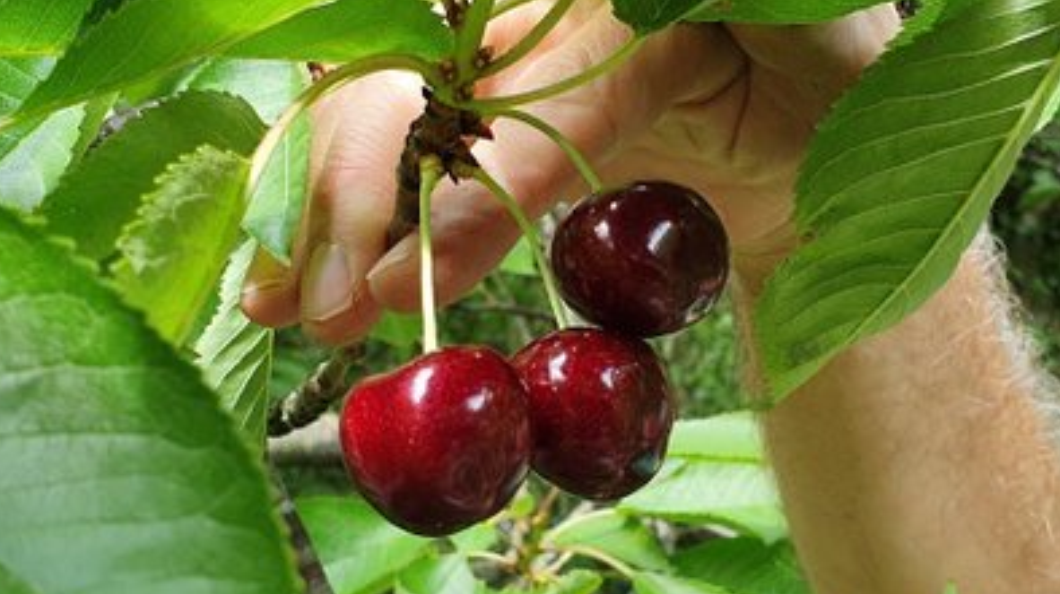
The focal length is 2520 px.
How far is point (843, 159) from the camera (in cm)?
34.2
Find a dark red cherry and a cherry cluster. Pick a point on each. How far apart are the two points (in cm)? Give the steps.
Dark red cherry: pixel (439, 439), depth: about 33.0 cm
Cherry cluster: pixel (550, 383), depth: about 34.7 cm
Difference across the image: about 1.6 cm
Depth difference = 34.7 - 33.0 = 1.7 cm
Distance = sqrt(difference across the image^2 + depth difference^2) = sqrt(1.6^2 + 1.7^2) = 2.3 cm
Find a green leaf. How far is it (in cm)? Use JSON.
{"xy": [918, 165], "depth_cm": 34.0}
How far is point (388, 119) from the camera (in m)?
0.404
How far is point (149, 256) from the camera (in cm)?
28.3
